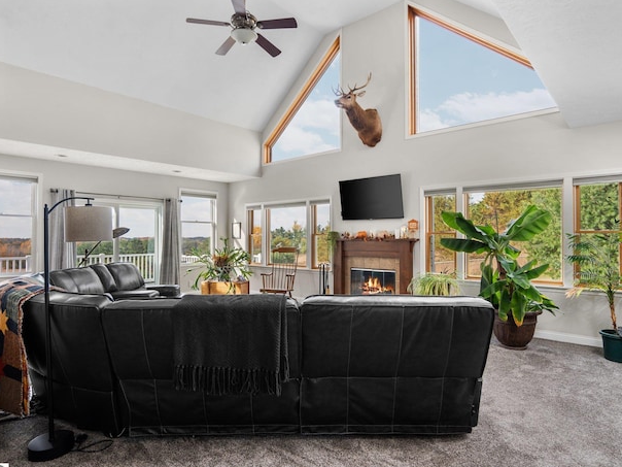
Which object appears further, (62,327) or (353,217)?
(353,217)

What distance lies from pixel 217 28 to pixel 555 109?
490 cm

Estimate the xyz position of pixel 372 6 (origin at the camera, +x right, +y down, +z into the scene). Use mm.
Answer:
(996, -3676, 6375)

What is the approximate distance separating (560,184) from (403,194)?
83.3 inches

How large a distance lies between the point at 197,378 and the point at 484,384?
249cm

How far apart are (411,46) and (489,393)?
5.23 m

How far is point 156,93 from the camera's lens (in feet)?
21.5

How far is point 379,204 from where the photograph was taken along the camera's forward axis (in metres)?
6.36

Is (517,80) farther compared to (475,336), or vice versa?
(517,80)

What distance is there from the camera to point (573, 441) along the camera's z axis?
7.85 ft

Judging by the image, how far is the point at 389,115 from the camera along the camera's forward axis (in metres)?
6.36

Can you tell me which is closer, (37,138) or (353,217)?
(37,138)

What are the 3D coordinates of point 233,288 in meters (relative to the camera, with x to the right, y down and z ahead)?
(-1.28, 0.90, 6.49)

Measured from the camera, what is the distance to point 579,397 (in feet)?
10.1

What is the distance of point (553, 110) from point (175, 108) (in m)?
5.84

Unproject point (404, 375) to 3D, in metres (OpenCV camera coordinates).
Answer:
(0.55, 0.84, 2.32)

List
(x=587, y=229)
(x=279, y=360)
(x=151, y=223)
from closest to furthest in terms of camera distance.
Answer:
1. (x=279, y=360)
2. (x=587, y=229)
3. (x=151, y=223)

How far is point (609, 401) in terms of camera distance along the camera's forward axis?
3.00m

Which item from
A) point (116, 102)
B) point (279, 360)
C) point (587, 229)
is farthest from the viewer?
point (116, 102)

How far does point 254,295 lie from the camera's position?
7.89 ft

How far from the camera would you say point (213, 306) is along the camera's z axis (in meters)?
2.24

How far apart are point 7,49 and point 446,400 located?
637cm

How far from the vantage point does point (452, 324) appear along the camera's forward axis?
7.33 feet
